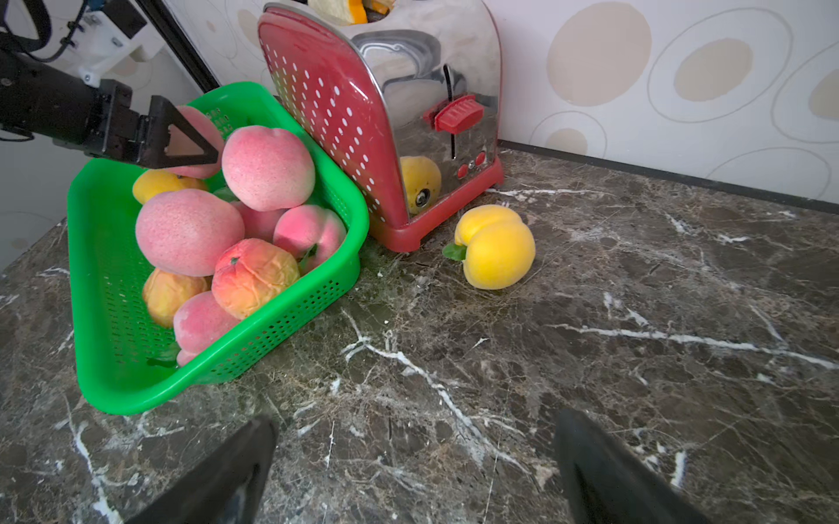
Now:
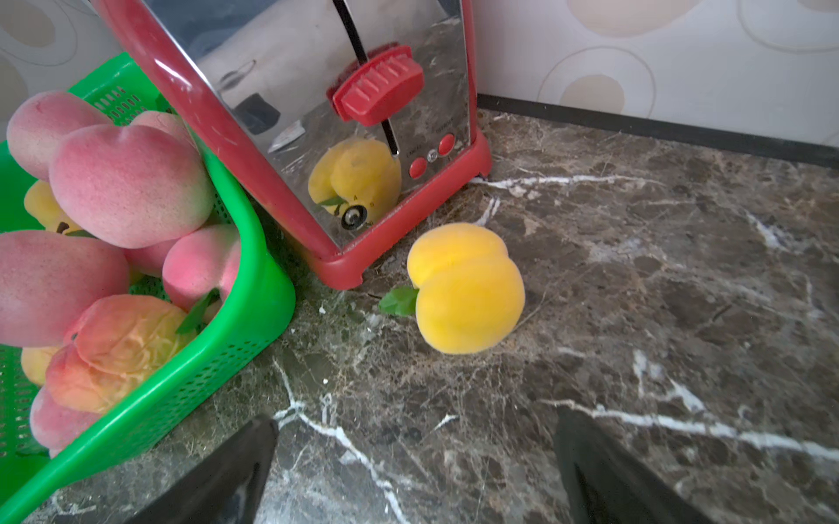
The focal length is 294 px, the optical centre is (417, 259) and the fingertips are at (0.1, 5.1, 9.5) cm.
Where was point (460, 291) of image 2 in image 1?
[499, 239]
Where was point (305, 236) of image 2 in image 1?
[390, 207]
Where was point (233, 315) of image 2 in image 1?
[347, 254]
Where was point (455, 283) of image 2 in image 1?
[495, 234]
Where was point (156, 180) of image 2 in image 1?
[294, 163]
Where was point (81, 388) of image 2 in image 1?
[246, 289]
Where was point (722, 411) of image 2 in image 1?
[658, 324]
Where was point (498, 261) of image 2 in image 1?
[520, 223]
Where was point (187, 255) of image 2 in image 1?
[301, 217]
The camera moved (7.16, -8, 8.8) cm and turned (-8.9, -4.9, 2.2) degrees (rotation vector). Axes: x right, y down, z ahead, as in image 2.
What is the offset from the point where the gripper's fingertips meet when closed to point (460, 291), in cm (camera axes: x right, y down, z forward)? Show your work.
In image 1: (499, 239)
Lens distortion: small
With the camera's turn undone = (499, 239) rotated by (8.9, 4.9, -2.2) degrees = (527, 187)
Shift in y = 187 − 291 = -104 px
Pixels from centre = 187 − 259 = -72 px
Depth = (focal length × move down − pixels from centre × move ahead) ÷ shift = (294 × (-8) − (-72) × 8.8) ÷ (-104) = (-2352 − (-633.6)) ÷ (-104) = -1718.4 ÷ (-104) = 16.5 cm
Right of the camera = (x − centre x) × depth ÷ focal length = (460 − 417) × 16.5 ÷ 294 = 2.4 cm
Down from the camera = (y − centre y) × depth ÷ focal length = (291 − 259) × 16.5 ÷ 294 = 1.8 cm
Offset = (right, down, depth) − fingertips = (2.4, 1.8, 16.5) − (0.1, 5.1, 9.5) = (2.3, -3.3, 7.0) cm
Between the fingers? no
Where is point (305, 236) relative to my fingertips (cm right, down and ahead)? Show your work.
In image 1: (390, 207)
Lens distortion: small
With the camera's turn undone = (390, 207) rotated by (8.9, 4.9, -2.2) degrees = (412, 159)
Shift in x = 412 − 305 = 107 px
Pixels from centre = 412 − 417 = -5 px
Depth = (focal length × move right − pixels from centre × move ahead) ÷ shift = (294 × 7.16 − (-5) × 8.8) ÷ 107 = (2105.04 − (-44)) ÷ 107 = 2149.04 ÷ 107 = 20.1 cm
Right of the camera = (x − centre x) × depth ÷ focal length = (305 − 417) × 20.1 ÷ 294 = -7.7 cm
Down from the camera = (y − centre y) × depth ÷ focal length = (236 − 259) × 20.1 ÷ 294 = -1.6 cm
Offset = (right, down, depth) − fingertips = (-7.7, -1.6, 20.1) − (0.1, 5.1, 9.5) = (-7.8, -6.7, 10.6) cm
Between the fingers? no
